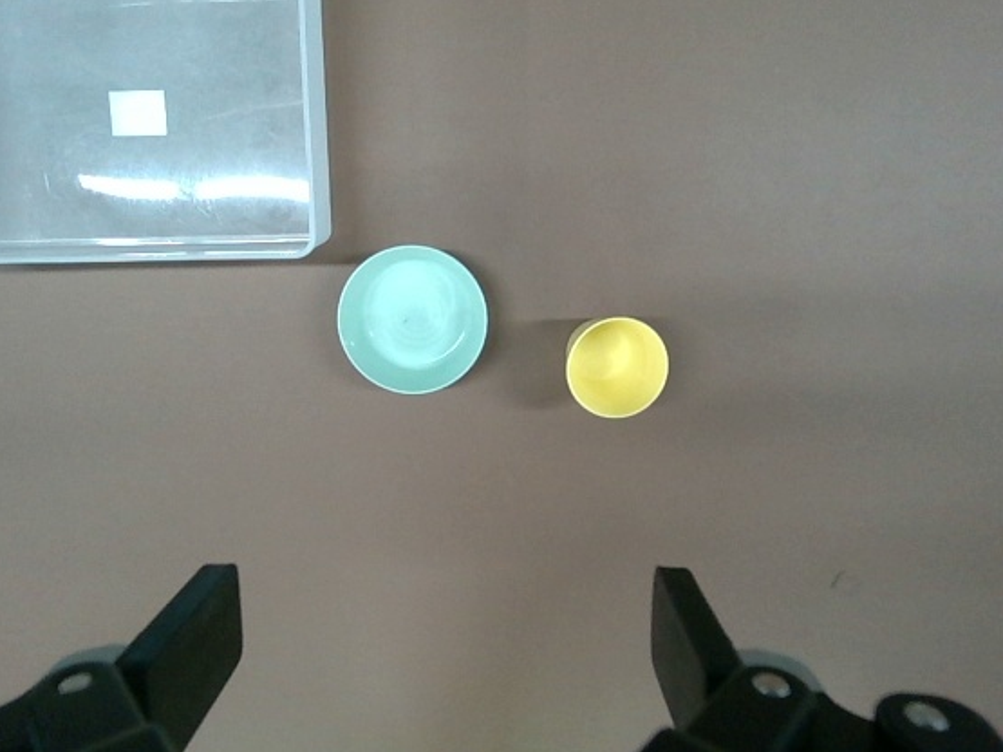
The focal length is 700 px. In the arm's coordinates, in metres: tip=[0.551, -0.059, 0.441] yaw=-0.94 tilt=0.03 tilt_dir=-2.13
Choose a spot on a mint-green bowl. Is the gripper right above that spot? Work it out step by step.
Mint-green bowl: pixel (414, 310)
Where the gripper would land: (472, 364)
Gap right in the image ≈ -0.049 m
Gap up in the image ≈ 0.042 m
Image right, in the arm's axes = (cos(yaw), sin(yaw)) = (cos(-0.94), sin(-0.94)) = (0.590, -0.808)
Image up, in the arm's axes = (-sin(yaw), cos(yaw)) = (0.808, 0.590)
Move = gap right × image right + gap up × image up = -0.049 × (0.590, -0.808) + 0.042 × (0.808, 0.590) = (0.005, 0.064) m
Goal = tip + move = (0.551, -0.059) + (0.005, 0.064) = (0.556, 0.005) m
Distance to move = √(0.005² + 0.064²) = 0.064 m
Lined up (within 0.02 m)? 0.064 ≥ 0.02, so no
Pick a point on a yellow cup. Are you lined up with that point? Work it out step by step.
Yellow cup: pixel (615, 355)
Where the gripper would land: (472, 364)
Gap right in the image ≈ 0.120 m
Gap up in the image ≈ 0.002 m
Image right, in the arm's axes = (cos(yaw), sin(yaw)) = (cos(-0.94), sin(-0.94)) = (0.590, -0.808)
Image up, in the arm's axes = (-sin(yaw), cos(yaw)) = (0.808, 0.590)
Move = gap right × image right + gap up × image up = 0.120 × (0.590, -0.808) + 0.002 × (0.808, 0.590) = (0.072, -0.096) m
Goal = tip + move = (0.551, -0.059) + (0.072, -0.096) = (0.623, -0.155) m
Distance to move = √(0.072² + (-0.096)²) = 0.120 m
Lined up (within 0.02 m)? 0.120 ≥ 0.02, so no
